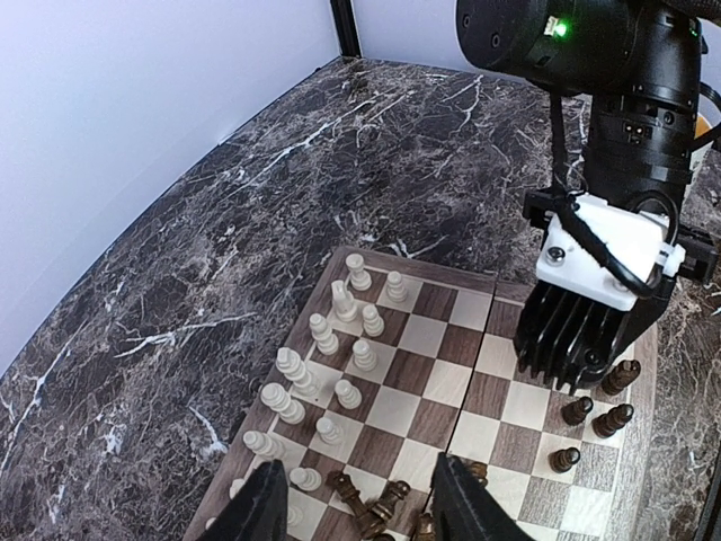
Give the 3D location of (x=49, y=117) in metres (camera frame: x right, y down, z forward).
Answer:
(-0.381, -0.195, 0.358)

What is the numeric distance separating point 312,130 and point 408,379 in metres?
0.398

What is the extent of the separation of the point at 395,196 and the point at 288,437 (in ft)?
0.887

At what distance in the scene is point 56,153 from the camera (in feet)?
1.266

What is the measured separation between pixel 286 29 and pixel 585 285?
699 millimetres

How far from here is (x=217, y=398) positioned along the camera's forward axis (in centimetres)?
30.8

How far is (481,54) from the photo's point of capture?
0.414 feet

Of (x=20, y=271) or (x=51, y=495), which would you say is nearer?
(x=51, y=495)

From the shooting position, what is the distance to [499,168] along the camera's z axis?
41.1cm

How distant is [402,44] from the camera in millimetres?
683

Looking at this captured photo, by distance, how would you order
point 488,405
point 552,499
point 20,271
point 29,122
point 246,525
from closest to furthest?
point 246,525 < point 552,499 < point 488,405 < point 29,122 < point 20,271

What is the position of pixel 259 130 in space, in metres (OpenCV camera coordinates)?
(-0.142, -0.220, 0.562)

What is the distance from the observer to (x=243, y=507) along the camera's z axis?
0.223 feet

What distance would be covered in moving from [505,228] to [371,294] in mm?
155

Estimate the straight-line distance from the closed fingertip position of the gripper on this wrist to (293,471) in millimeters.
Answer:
145

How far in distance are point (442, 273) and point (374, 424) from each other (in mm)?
133

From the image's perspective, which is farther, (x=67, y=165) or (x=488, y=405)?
(x=67, y=165)

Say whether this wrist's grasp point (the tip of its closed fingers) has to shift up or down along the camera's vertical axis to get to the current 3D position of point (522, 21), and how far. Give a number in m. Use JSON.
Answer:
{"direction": "up", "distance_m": 0.135}

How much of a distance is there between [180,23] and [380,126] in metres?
0.339

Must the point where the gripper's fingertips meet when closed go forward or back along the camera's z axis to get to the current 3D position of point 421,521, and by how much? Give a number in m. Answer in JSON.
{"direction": "forward", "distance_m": 0.098}

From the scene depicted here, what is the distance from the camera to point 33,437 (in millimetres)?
308

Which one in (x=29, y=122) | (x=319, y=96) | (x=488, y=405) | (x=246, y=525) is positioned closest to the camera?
(x=246, y=525)

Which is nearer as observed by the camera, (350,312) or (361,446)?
(361,446)

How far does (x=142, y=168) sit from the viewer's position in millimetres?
502

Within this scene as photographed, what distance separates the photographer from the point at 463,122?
0.477m

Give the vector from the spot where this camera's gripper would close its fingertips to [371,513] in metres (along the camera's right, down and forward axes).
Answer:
(0.010, 0.090, 0.109)

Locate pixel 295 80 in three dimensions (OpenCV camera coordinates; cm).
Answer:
(-10.6, -36.8, 67.9)
